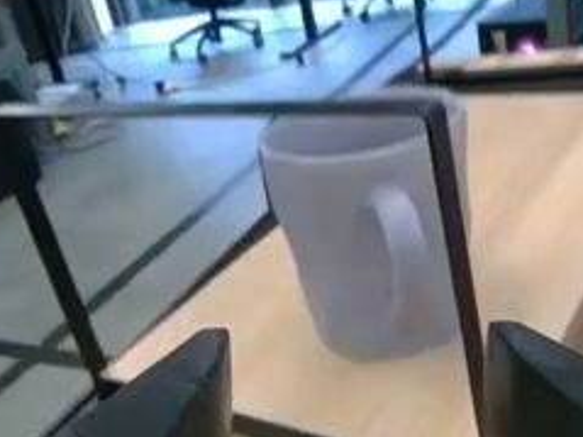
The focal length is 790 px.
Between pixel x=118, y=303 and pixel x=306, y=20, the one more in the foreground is pixel x=118, y=303.
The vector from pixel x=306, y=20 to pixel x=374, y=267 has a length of 422 cm.
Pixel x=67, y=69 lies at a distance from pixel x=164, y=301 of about 274 cm.
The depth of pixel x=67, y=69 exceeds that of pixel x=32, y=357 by 247 cm.
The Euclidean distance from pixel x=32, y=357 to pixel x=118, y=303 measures 30 cm.
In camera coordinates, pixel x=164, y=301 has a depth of 227 cm.
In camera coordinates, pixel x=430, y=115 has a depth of 22 cm.
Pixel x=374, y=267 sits 31 cm from the camera.
